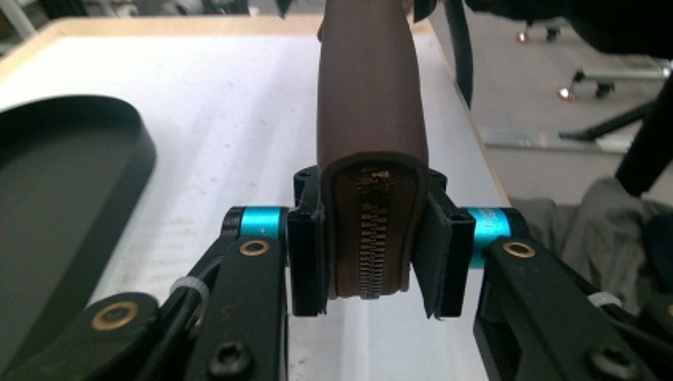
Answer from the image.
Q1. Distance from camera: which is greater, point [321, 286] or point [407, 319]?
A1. Point [407, 319].

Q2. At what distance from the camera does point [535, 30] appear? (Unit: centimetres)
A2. 191.1 cm.

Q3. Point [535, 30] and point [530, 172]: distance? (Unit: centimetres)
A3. 117.8 cm.

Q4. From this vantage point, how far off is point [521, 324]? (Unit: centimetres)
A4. 5.9 cm.

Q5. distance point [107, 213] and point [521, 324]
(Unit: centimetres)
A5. 24.8 cm.

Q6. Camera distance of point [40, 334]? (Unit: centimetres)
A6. 17.4 cm.

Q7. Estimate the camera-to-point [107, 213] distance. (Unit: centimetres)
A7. 22.6 cm.

